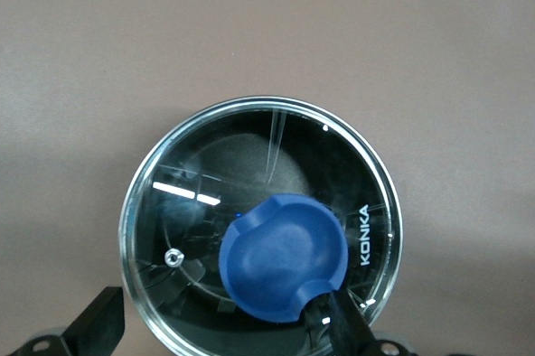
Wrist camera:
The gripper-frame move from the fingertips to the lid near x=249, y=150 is 1.0 cm right, 7.3 cm up and 11.2 cm forward.
